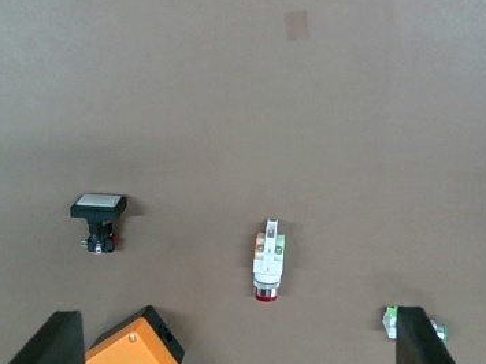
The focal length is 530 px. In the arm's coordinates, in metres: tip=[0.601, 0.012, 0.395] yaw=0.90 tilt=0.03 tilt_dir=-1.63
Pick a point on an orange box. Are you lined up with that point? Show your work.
Orange box: pixel (133, 361)
Where the gripper would land: (277, 138)
Gap right in the image ≈ -0.147 m
Gap up in the image ≈ -0.212 m
Image right, in the arm's axes = (cos(yaw), sin(yaw)) = (cos(0.90), sin(0.90)) = (0.622, 0.783)
Image up, in the arm's axes = (-sin(yaw), cos(yaw)) = (-0.783, 0.622)
Move = gap right × image right + gap up × image up = -0.147 × (0.622, 0.783) + (-0.212) × (-0.783, 0.622) = (0.075, -0.247) m
Goal = tip + move = (0.601, 0.012) + (0.075, -0.247) = (0.676, -0.235) m
Length of the move = √(0.075² + (-0.247)²) = 0.258 m
Lined up (within 0.02 m)? 0.258 ≥ 0.02, so no
